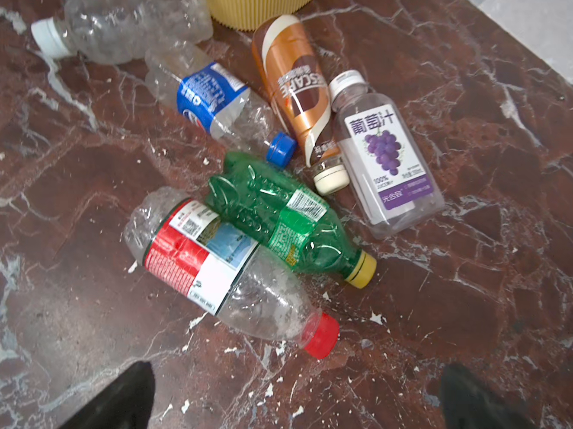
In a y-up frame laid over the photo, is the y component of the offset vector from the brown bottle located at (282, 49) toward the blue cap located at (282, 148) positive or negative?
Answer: negative
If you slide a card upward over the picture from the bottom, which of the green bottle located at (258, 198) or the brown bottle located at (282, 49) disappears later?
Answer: the brown bottle
